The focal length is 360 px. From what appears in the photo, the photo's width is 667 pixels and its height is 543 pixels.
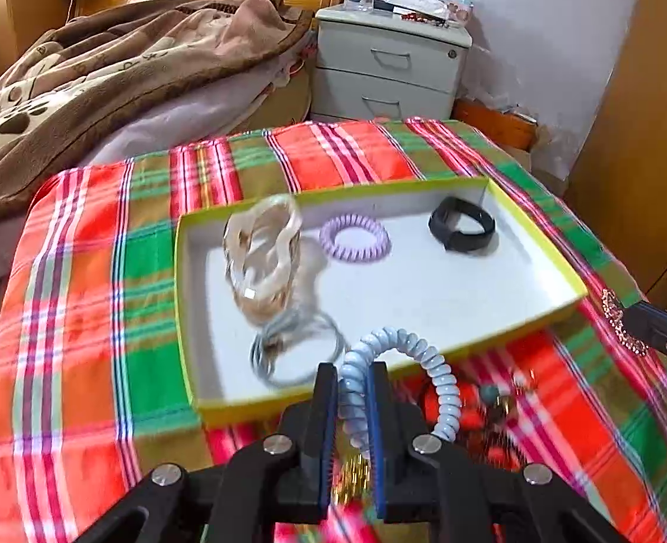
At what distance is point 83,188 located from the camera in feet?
0.980

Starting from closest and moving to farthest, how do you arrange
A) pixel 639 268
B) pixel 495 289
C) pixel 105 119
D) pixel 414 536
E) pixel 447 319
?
pixel 414 536 → pixel 447 319 → pixel 495 289 → pixel 105 119 → pixel 639 268

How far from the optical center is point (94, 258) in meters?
0.249

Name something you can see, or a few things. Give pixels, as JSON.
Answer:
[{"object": "brown blanket", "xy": [62, 68]}, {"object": "pale blue spiral hair tie", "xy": [414, 351]}, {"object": "black wristband", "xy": [460, 222]}, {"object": "shallow white tray", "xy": [532, 307]}, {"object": "lilac spiral hair tie", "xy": [356, 237]}]

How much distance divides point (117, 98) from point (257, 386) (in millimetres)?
537

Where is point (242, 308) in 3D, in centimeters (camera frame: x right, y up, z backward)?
(-5.6, -2.2, -21.7)

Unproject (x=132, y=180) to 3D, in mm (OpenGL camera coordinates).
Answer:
(-199, 90, -310)

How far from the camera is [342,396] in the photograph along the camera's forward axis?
117 mm

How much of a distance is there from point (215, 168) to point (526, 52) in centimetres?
127.4

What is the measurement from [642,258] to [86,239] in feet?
3.691

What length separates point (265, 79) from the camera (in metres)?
0.713

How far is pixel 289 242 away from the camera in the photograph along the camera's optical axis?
0.229 metres

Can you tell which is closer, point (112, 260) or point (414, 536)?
point (414, 536)

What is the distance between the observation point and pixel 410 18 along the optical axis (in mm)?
790

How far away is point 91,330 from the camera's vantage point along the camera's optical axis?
0.207 meters

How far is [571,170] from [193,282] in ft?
5.096

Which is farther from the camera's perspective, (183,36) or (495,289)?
(183,36)

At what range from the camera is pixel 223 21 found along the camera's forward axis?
82.1cm
